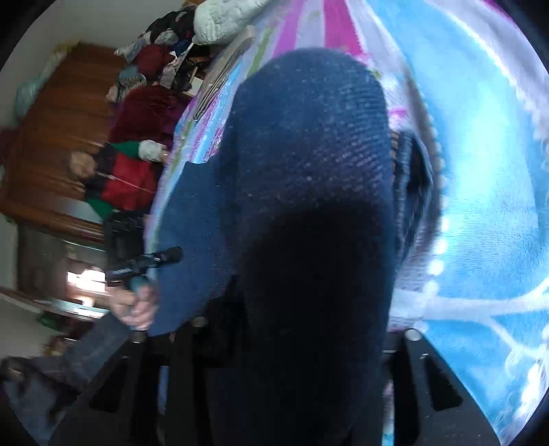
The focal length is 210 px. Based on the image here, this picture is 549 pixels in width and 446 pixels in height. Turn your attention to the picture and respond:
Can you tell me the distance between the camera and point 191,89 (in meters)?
1.145

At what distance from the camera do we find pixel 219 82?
0.470 meters

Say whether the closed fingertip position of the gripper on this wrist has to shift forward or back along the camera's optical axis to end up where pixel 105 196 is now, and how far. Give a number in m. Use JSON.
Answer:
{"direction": "forward", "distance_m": 0.732}

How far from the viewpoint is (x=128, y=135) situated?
1.017 metres

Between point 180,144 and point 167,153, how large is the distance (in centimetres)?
36.7

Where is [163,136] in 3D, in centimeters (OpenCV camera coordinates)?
(-73.1, -60.6, 115.6)

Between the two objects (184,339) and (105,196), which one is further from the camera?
(105,196)

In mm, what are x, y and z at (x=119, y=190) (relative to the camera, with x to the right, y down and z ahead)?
(-823, -198, 888)

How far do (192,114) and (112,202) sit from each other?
0.671 meters

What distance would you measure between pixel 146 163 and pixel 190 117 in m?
0.467

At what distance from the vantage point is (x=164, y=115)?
44.65 inches

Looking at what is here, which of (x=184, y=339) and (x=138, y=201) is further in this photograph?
(x=138, y=201)

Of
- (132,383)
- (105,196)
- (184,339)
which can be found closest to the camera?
(132,383)

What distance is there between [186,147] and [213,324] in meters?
0.610

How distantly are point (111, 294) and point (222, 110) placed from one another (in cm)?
38.8

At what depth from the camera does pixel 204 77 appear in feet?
3.872

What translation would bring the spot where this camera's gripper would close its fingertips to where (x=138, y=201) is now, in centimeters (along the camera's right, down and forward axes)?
(-74.6, -18.3, 85.4)

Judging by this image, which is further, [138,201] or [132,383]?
[138,201]

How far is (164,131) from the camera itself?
116.0cm

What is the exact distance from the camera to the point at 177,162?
0.609 metres

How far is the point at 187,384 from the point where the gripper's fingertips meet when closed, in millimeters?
90

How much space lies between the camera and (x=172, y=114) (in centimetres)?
117.0

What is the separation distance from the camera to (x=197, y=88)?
3.814 feet

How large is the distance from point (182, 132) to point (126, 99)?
83.7 cm

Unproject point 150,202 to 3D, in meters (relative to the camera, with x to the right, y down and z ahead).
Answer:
(-0.699, -0.142, 1.042)

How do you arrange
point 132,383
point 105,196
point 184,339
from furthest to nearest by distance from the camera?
point 105,196, point 184,339, point 132,383
